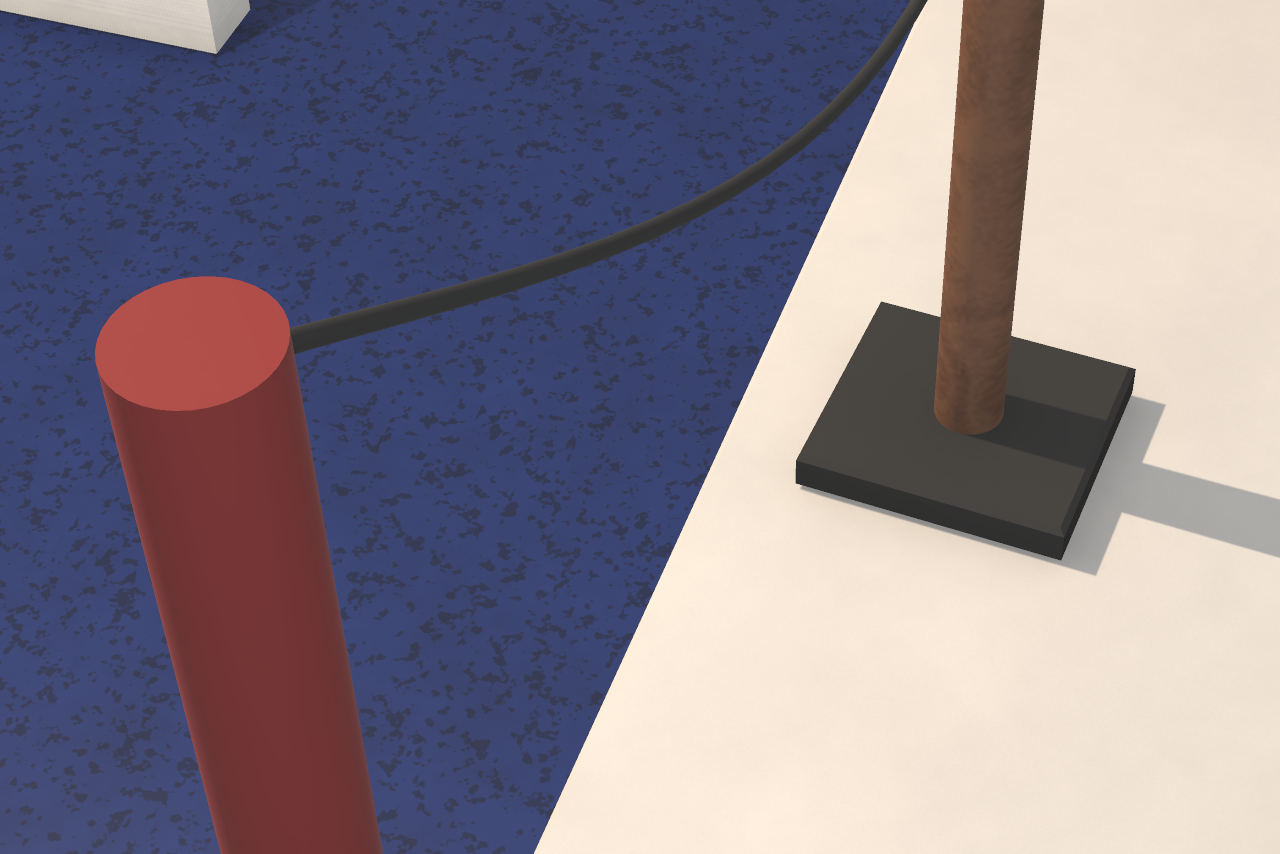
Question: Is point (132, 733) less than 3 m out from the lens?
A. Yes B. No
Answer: A.

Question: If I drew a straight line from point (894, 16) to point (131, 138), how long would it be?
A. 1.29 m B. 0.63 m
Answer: B.

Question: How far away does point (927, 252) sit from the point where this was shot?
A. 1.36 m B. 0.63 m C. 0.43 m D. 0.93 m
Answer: D.

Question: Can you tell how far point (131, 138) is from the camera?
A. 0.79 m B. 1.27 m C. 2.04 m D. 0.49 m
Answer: C.

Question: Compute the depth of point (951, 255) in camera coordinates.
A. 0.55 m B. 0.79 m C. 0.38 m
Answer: B.

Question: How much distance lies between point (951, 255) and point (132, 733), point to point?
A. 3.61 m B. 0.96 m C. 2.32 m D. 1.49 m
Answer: B.

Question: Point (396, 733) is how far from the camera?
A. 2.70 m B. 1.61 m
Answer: B.

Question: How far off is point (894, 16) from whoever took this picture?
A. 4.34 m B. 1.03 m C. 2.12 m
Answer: C.

